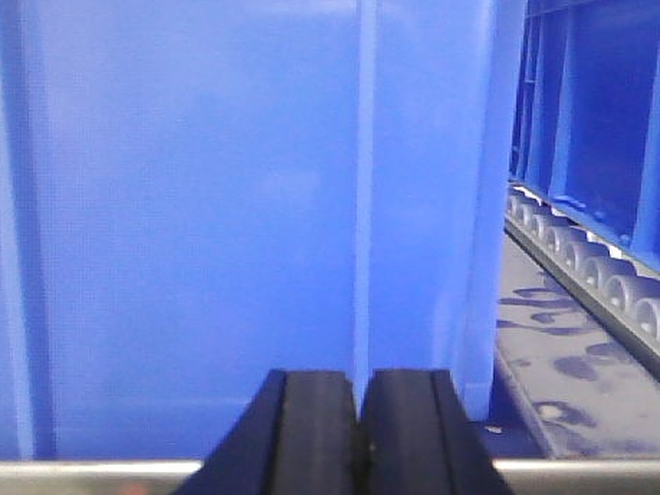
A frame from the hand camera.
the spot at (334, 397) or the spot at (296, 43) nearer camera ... The spot at (334, 397)
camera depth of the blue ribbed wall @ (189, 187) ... 18.2 centimetres
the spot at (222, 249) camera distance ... 18.7 centimetres
